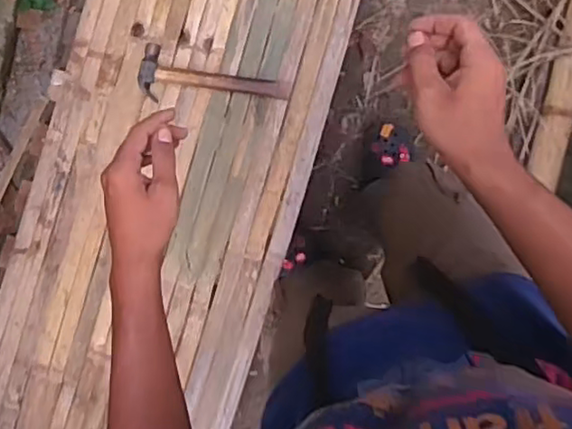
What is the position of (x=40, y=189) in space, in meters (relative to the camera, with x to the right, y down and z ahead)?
(-0.417, -0.040, 1.021)

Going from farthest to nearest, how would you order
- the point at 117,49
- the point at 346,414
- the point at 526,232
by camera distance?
1. the point at 117,49
2. the point at 526,232
3. the point at 346,414

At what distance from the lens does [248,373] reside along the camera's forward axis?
1.06 metres

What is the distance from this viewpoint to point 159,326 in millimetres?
540

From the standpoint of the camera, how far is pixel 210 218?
103.3 cm

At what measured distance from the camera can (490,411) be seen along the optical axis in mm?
326

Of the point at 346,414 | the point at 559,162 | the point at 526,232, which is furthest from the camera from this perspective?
the point at 559,162

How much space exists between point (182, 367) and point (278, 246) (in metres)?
0.25

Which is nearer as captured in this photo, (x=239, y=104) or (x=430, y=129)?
(x=430, y=129)

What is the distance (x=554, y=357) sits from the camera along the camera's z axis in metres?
0.56

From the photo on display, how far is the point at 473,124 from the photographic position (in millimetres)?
517

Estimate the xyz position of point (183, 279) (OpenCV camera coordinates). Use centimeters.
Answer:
(-17.0, 10.6, 104.3)

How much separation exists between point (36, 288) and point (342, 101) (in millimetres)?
786

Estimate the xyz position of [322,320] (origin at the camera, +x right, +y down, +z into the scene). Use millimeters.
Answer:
(36, 116, 738)

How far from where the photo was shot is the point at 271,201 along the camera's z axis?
1.03m

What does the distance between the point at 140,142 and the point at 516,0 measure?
1.14m

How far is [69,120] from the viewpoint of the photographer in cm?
101.2

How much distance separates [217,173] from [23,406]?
52.3 centimetres

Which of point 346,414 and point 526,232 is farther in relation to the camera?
point 526,232

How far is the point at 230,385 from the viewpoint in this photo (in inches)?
41.73

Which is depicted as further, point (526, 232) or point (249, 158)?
point (249, 158)

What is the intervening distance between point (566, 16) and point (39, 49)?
1.17 metres

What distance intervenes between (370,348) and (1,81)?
116.6 centimetres
